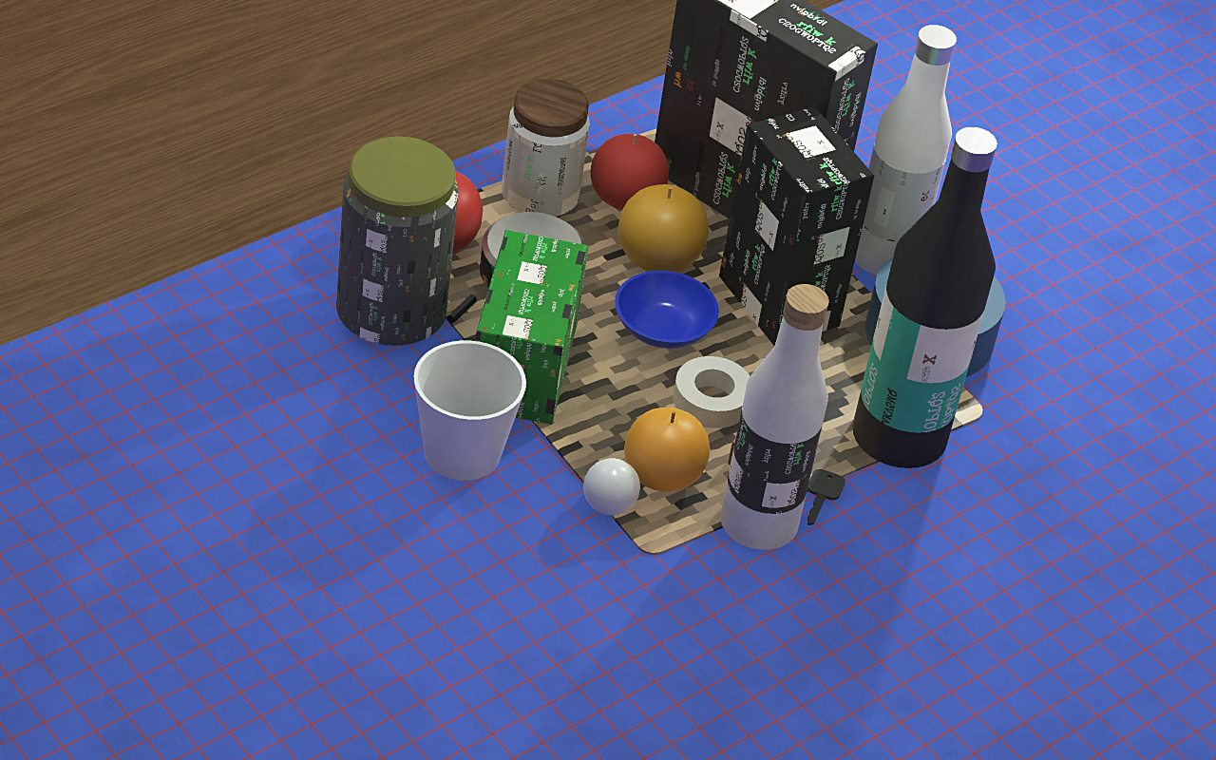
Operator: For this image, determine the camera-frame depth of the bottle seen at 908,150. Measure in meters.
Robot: 2.29 metres
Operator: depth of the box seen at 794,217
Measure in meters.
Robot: 2.21 metres
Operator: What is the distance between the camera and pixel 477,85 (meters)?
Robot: 3.90 metres
